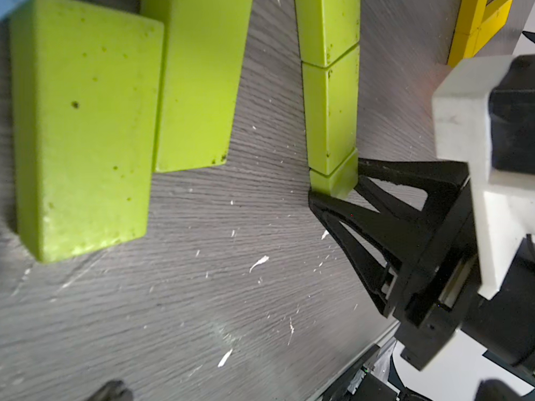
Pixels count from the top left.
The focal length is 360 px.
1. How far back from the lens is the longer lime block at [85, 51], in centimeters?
8.1 cm
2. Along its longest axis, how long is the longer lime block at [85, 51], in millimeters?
58 mm
